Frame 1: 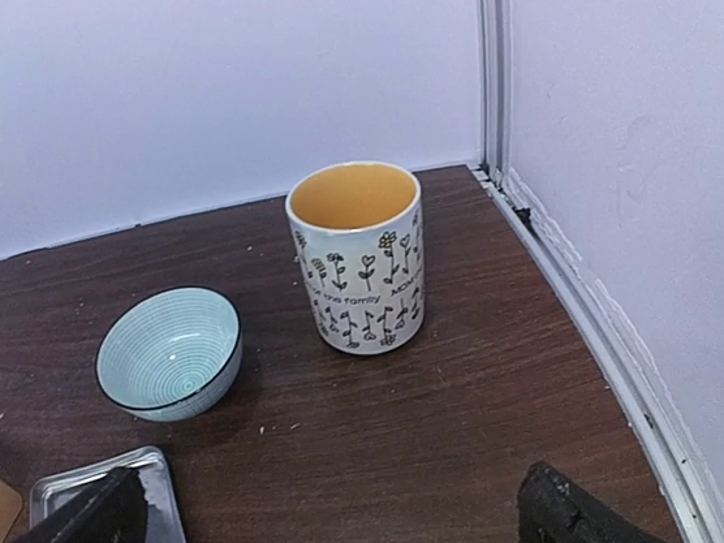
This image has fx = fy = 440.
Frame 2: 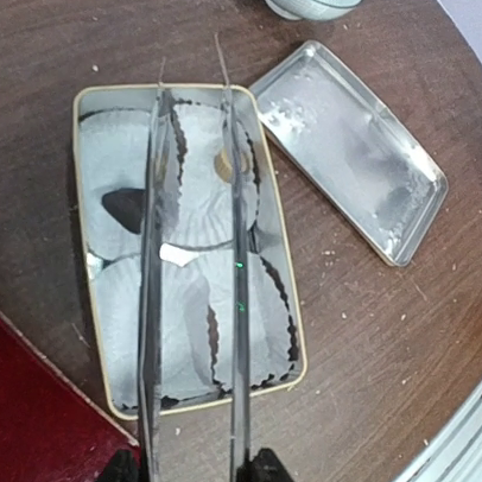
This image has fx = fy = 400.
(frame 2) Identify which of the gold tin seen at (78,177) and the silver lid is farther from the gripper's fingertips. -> silver lid
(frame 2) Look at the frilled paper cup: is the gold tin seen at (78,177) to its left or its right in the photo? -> left
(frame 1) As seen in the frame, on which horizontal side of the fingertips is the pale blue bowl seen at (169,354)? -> left
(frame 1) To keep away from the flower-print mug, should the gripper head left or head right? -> left
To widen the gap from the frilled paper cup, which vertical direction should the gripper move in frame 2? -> down
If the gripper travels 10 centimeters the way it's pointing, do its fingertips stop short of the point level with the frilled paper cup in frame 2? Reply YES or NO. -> YES
